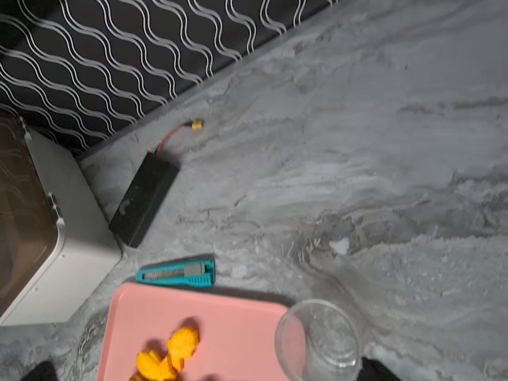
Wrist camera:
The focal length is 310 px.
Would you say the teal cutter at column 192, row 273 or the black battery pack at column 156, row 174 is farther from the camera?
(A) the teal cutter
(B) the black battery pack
B

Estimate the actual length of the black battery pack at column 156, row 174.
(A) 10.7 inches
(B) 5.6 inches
B

